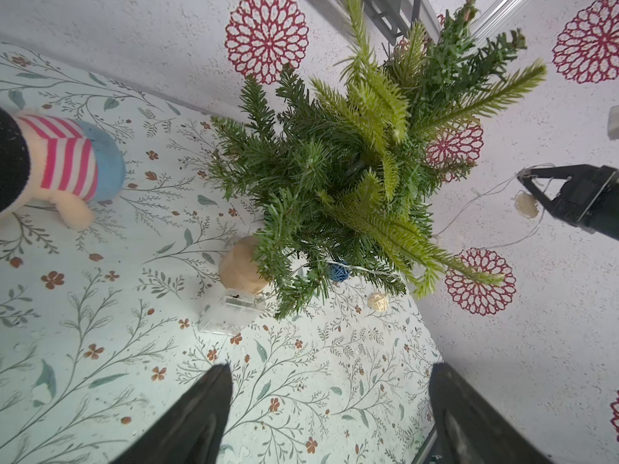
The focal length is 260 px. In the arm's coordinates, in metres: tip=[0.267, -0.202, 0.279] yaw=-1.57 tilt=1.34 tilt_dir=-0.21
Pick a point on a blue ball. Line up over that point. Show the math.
Blue ball: at (340, 271)
Where the gripper would land: (144, 456)
Gap right in the image: about 0.103 m
Gap up in the image: about 0.158 m
Image right, in the arm's axes = (cos(yaw), sin(yaw)) = (cos(-1.57), sin(-1.57)) = (0.001, -1.000)
Image up, in the arm's axes = (-sin(yaw), cos(yaw)) = (1.000, 0.001)
Move = gap right * image right + gap up * image up = 0.103 * (0.001, -1.000) + 0.158 * (1.000, 0.001) = (0.158, -0.103) m
New position = tip + move = (0.267, -0.202) + (0.158, -0.103) = (0.425, -0.305) m
Distance to move = sqrt(0.158^2 + (-0.103)^2) = 0.189 m
Lined up before moving (within 0.02 m)? 0.189 >= 0.02, so no
